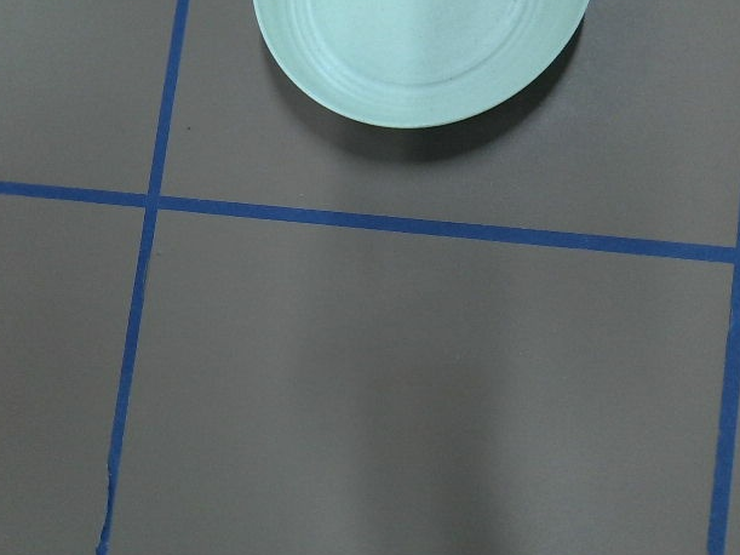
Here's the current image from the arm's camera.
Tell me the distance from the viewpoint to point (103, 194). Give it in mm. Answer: Approximately 434 millimeters
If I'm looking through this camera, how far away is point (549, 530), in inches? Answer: Approximately 14 inches
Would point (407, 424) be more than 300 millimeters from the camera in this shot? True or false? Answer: True
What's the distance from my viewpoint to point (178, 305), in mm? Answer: Approximately 417 millimeters
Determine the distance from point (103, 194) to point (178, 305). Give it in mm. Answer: Approximately 108 millimeters
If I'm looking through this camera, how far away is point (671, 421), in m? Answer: Approximately 0.35 meters
